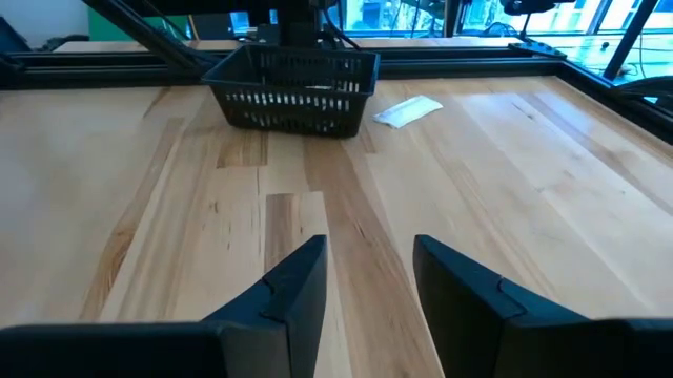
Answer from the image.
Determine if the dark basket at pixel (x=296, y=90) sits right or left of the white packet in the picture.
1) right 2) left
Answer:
2) left
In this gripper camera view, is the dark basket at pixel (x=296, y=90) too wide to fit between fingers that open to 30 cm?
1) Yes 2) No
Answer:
2) No
